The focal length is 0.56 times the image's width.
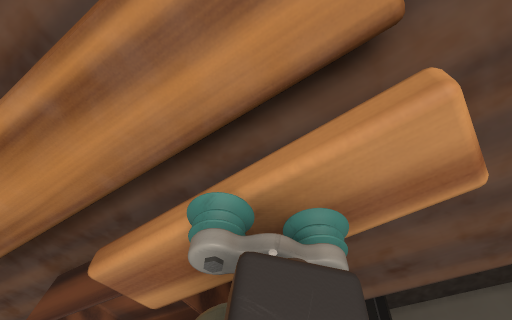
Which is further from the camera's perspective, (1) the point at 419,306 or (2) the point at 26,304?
(1) the point at 419,306

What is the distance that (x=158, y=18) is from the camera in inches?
6.29

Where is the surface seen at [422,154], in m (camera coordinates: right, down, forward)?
(0.066, -0.002, 0.117)

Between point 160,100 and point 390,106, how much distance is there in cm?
13.7

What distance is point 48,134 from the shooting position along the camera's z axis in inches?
8.30

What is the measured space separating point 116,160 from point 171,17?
0.114 meters

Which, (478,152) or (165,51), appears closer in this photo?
(478,152)

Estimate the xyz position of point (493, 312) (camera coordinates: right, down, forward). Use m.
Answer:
(1.148, 0.737, 1.418)

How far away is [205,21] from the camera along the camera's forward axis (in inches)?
6.24

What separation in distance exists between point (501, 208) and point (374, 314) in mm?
728

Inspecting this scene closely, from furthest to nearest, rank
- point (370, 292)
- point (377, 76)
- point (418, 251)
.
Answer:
1. point (370, 292)
2. point (418, 251)
3. point (377, 76)

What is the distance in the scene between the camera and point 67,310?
282mm

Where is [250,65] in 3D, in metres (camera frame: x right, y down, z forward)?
(-0.003, -0.055, 0.169)

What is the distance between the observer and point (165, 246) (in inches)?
6.26

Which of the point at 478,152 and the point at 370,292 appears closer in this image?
the point at 478,152

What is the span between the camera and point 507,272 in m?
1.428

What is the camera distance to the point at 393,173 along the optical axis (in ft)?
0.404

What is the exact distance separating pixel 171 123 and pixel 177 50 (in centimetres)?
4.9

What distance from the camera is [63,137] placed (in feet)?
0.692

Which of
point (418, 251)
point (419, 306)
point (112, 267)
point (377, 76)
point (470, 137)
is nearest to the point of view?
point (470, 137)

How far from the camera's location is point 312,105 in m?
0.212

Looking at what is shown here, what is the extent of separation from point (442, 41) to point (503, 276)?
5.915ft

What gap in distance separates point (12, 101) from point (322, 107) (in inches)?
8.39
